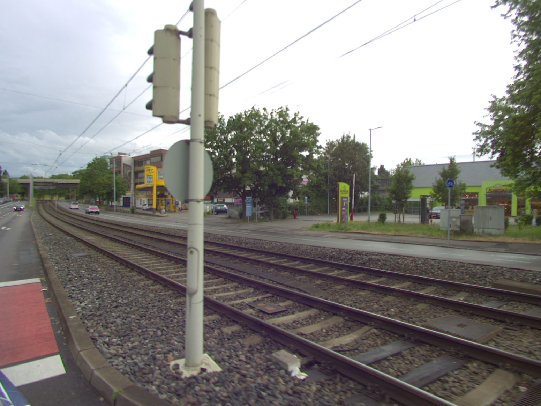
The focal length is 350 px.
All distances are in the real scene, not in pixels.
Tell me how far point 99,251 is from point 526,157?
19.0 meters

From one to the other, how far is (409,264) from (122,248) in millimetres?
11588

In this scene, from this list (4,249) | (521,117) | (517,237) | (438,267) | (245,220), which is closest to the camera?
(438,267)

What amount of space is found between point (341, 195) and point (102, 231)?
18632 millimetres

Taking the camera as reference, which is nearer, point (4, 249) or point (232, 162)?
point (4, 249)

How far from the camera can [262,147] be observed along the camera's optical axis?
34.1 meters

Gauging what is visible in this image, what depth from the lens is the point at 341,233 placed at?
23198mm

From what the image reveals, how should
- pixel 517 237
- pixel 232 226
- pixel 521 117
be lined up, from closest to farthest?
pixel 521 117, pixel 517 237, pixel 232 226

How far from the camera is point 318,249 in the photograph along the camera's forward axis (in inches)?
478

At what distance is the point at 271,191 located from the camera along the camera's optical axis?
34.9 metres

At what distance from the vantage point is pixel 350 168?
55.1 meters

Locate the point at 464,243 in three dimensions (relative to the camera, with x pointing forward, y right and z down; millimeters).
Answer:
(16635, 9271, 1865)

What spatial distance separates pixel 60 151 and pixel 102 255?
2856 centimetres

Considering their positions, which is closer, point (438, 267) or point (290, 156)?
point (438, 267)

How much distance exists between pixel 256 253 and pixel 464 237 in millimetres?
11629

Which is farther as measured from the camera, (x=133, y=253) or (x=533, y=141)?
(x=533, y=141)

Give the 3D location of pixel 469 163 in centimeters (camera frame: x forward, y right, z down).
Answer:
(5060, 2893, -559)

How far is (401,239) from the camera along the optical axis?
18.9 m

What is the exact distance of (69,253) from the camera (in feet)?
39.9

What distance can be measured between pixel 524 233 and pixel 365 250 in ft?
35.7

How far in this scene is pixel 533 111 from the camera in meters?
16.0

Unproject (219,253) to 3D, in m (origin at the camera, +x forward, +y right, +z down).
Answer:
(12.67, -1.85, 1.77)

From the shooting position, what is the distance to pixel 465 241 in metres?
17.2
